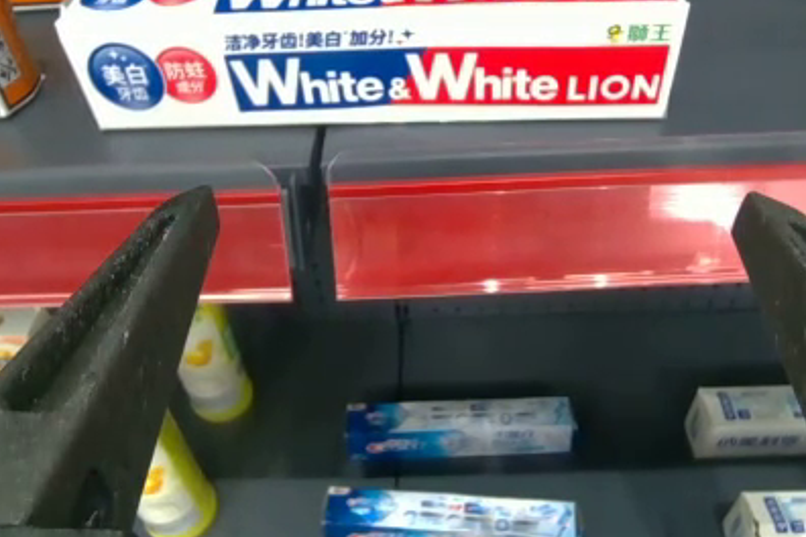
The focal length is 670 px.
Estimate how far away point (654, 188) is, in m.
0.23
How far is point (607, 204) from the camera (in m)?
0.23
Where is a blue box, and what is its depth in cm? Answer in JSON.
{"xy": [420, 523], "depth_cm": 53.3}
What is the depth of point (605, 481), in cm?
58.8
